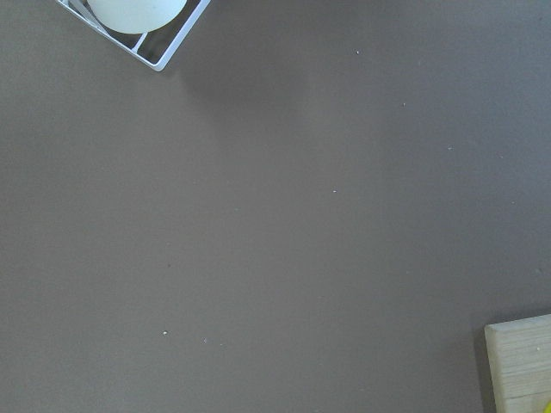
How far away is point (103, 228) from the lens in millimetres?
372

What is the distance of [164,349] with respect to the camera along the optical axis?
37.0cm

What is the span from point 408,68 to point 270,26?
0.451 ft

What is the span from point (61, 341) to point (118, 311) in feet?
0.193

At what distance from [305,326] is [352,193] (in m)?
0.133

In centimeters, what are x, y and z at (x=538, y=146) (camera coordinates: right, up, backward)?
(25.3, 6.0, -38.4)

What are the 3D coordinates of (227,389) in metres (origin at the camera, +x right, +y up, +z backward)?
(-0.045, -0.167, -0.371)

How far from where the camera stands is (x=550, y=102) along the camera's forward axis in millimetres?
385

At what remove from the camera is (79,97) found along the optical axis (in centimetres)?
37.4

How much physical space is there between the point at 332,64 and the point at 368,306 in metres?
0.231

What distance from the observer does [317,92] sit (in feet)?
1.247

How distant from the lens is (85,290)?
37.0 cm

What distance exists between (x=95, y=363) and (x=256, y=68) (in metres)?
0.313

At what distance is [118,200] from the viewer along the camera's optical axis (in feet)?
1.223

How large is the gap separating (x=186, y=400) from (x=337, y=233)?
0.209 meters

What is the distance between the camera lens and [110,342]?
369mm

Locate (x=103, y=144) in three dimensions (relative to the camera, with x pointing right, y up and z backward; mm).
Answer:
(-161, 61, -374)

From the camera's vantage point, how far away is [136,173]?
374mm
